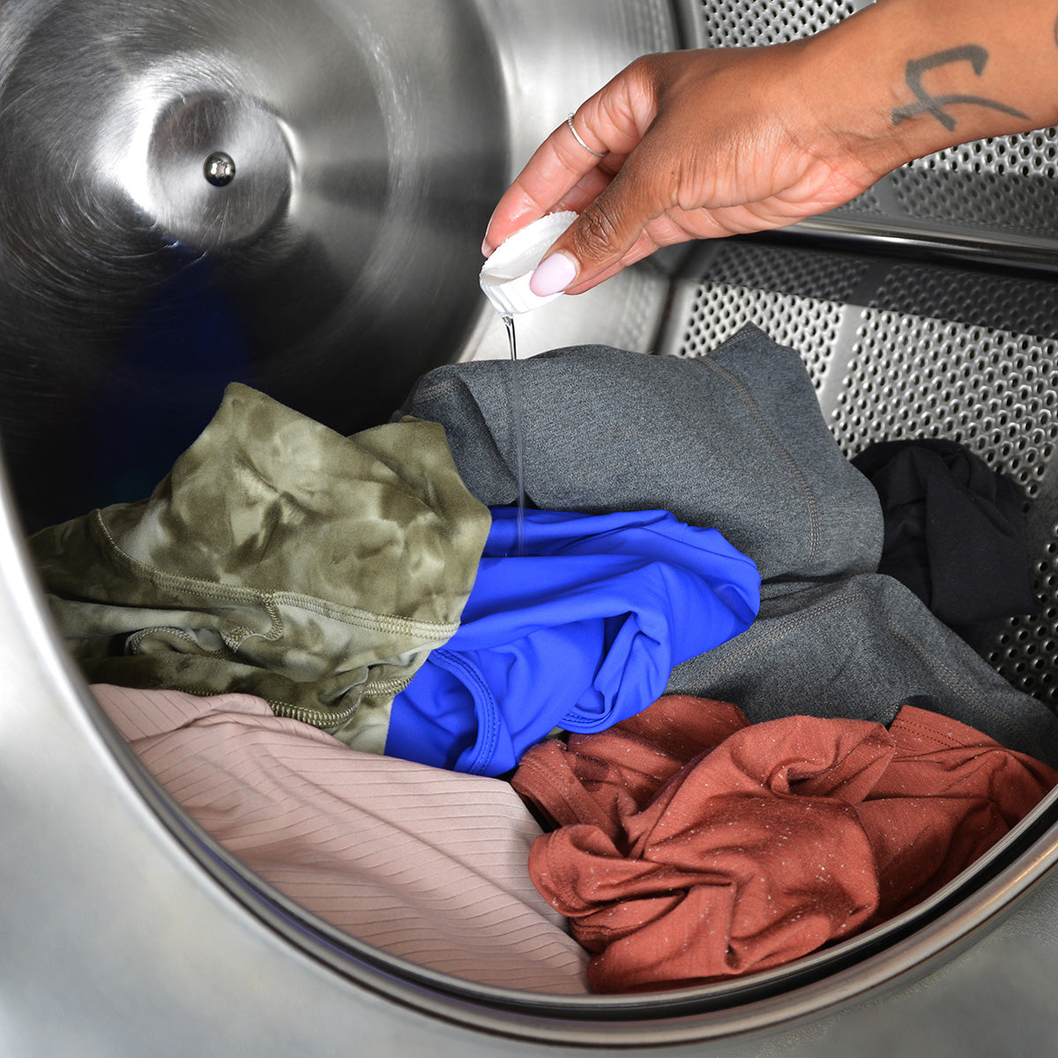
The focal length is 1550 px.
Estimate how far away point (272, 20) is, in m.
0.654
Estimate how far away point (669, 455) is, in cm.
54.0
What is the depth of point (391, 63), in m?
0.685
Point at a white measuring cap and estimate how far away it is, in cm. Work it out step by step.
Position in the image: (522, 264)
Edge pixels: (495, 309), (567, 210)
Apparent span = √((567 − 495)² + (309 − 210)²) = 122 px
True span ≈ 4.0 cm
Depth = focal length × true span ÷ apparent span = 1550 × 4.0 ÷ 122 = 50.8 cm
